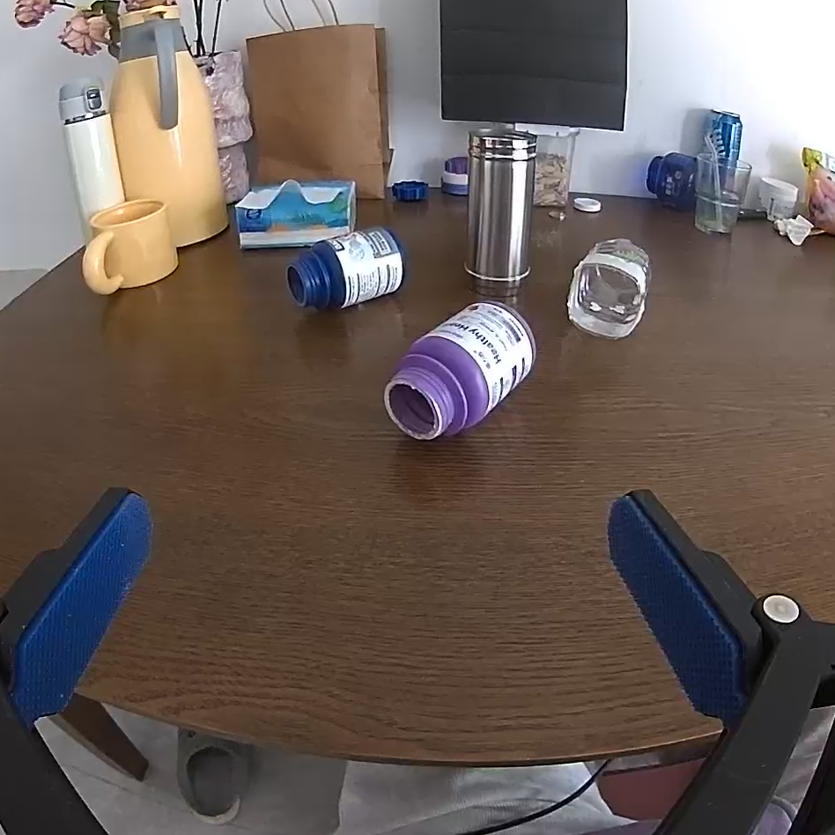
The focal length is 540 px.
Q: Hey, how would you shift the purple bottle located at (465, 366) so it ends up where the yellow mug located at (130, 243) is? Use the camera's left/right, up/down and forward/back. Answer in m.
A: 0.312 to the left; 0.116 up; 0.217 forward
Q: Keeping the dark blue bottle located at (350, 269) where it is, which way must the steel tumbler located at (500, 213) be moved to reach it, right or left?
A: left
Q: in the photo, does the steel tumbler located at (500, 213) have to go down or up to get to the purple bottle located at (465, 366)?
A: down
Q: if the fingers only open to 0.12 m, is the purple bottle located at (465, 366) too wide for them? True or false?
A: false
Q: compared to the steel tumbler located at (500, 213), is the purple bottle located at (465, 366) closer to or farther from the camera?
A: closer
Q: Taking the purple bottle located at (465, 366) as the reference, is the dark blue bottle located at (350, 269) closer or farther from the camera's point of view?
A: farther
Q: With fingers that open to 0.1 m, is the steel tumbler located at (500, 213) too wide for the gripper to close around it? True or false?
A: false
